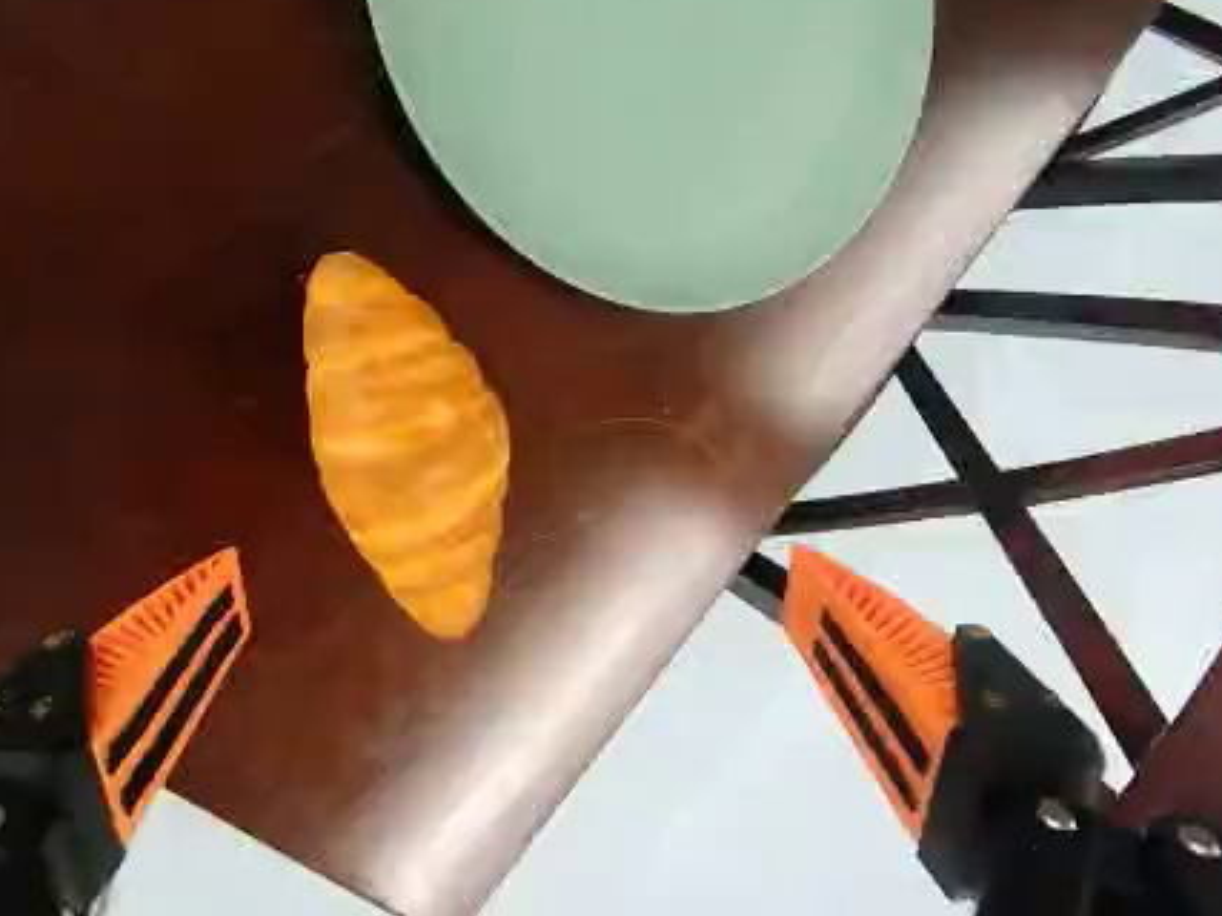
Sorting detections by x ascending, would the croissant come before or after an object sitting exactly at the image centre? Before.
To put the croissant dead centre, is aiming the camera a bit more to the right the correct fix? No.
